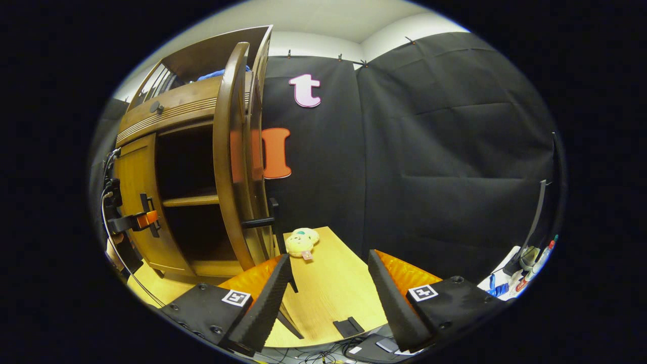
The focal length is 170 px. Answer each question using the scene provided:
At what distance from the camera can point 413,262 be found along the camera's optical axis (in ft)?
2.423

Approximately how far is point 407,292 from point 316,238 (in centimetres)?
80.9

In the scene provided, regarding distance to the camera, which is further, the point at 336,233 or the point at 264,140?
the point at 336,233

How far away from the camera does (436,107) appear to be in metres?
0.543

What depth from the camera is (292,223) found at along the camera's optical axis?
3.400 feet

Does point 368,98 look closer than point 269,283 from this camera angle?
No

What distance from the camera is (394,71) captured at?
0.687 m

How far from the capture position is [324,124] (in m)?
0.959

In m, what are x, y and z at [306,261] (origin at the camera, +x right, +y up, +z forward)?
(-0.083, -0.396, 0.659)

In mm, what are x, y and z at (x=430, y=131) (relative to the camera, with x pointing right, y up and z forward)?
(512, 295, 610)

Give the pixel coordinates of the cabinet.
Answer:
[171, 177]

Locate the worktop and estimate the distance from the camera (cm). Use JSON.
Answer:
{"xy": [328, 299], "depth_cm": 40.1}

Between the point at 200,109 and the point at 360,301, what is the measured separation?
0.772 metres

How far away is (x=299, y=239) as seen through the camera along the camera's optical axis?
73.8 cm

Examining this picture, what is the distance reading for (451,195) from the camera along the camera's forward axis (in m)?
0.556

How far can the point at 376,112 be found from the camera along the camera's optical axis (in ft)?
2.950

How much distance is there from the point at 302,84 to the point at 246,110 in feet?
2.463

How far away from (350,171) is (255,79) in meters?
0.842

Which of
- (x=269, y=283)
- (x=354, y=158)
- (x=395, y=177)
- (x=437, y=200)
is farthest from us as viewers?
(x=354, y=158)
